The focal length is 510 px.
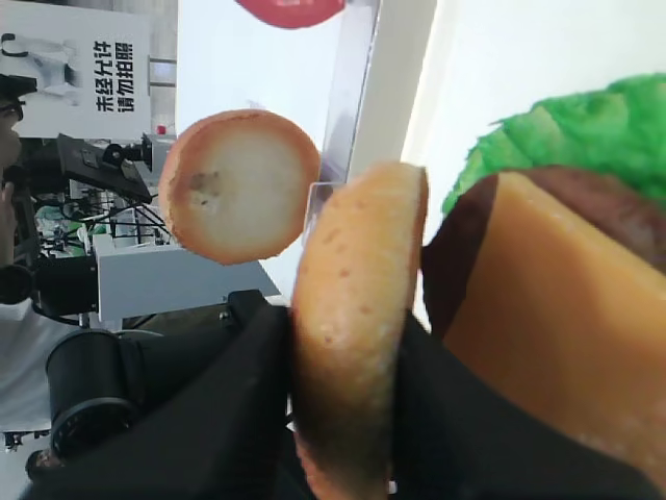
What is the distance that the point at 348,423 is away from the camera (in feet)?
0.336

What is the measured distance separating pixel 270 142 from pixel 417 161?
90 mm

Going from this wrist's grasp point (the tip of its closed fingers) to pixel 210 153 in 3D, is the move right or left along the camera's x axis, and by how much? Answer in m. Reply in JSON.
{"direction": "left", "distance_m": 0.068}

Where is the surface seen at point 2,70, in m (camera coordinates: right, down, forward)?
(-1.494, -0.730, 2.290)

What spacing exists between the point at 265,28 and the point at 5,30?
2411 mm

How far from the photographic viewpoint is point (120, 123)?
2.587 metres

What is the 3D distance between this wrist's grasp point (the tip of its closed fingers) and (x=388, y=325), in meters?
0.026

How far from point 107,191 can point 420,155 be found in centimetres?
98.8

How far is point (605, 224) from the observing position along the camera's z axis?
0.378 ft

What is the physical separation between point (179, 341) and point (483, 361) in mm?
358

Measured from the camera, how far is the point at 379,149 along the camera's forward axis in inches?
9.98

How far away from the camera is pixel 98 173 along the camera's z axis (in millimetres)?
1098

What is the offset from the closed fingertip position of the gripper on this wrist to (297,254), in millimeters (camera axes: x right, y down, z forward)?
(-29, -9, 265)

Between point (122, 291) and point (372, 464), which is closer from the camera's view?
point (372, 464)

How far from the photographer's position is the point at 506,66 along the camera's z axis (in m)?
0.197

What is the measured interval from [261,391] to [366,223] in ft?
0.135

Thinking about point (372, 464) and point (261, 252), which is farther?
point (261, 252)

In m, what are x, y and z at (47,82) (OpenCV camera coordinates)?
(-1.343, -0.700, 2.382)

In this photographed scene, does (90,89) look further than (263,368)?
Yes

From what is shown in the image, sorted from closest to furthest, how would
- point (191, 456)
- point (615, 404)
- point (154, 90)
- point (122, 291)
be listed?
point (191, 456), point (615, 404), point (122, 291), point (154, 90)

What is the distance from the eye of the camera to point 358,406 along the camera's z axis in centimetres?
10.0

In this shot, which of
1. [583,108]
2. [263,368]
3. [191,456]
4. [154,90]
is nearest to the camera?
[191,456]

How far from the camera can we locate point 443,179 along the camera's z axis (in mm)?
234

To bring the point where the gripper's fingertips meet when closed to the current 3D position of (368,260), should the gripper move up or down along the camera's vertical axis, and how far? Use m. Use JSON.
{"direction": "up", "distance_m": 0.020}

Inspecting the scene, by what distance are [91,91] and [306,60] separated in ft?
8.151

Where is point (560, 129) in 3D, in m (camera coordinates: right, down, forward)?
(0.067, -0.031, 0.153)

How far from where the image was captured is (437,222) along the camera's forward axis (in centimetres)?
24.2
